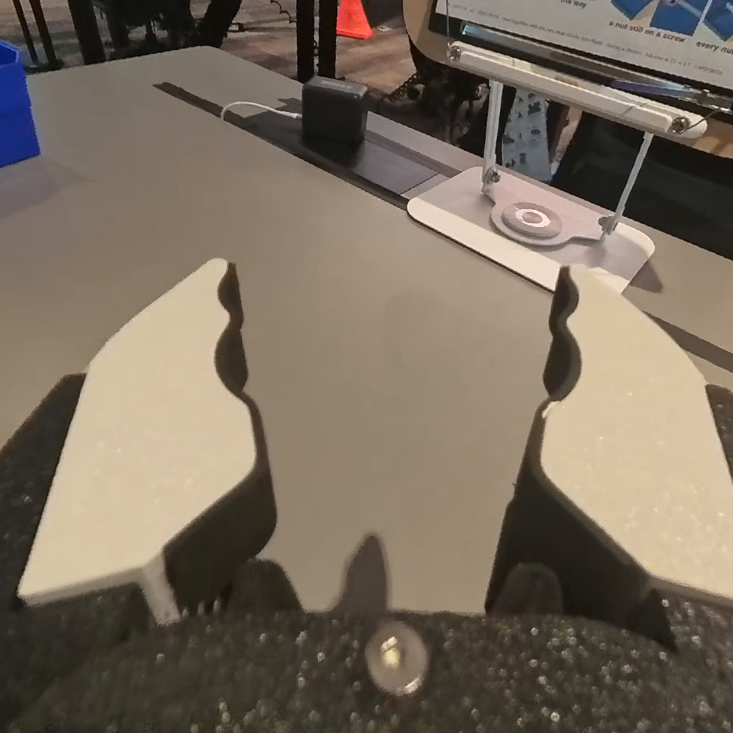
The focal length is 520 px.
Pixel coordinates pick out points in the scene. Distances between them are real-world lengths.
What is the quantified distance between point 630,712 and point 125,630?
0.051 meters

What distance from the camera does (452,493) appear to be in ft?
1.030

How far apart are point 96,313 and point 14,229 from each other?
0.464ft

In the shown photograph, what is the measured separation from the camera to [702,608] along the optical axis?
0.195ft

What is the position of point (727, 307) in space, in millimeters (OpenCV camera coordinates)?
(331, -57, 450)

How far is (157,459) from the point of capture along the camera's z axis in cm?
7.7

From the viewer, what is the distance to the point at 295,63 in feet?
9.712

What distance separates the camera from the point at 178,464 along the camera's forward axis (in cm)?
7.6

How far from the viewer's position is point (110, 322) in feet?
1.270

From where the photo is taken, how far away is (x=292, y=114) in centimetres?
62.9

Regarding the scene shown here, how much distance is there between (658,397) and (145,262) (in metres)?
0.431

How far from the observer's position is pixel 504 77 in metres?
0.393

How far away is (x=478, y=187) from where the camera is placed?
560 millimetres

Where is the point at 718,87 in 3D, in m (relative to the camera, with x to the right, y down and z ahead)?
(0.244, -0.195, 0.320)

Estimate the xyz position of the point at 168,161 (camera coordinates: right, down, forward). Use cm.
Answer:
(-21.3, -22.7, 55.1)
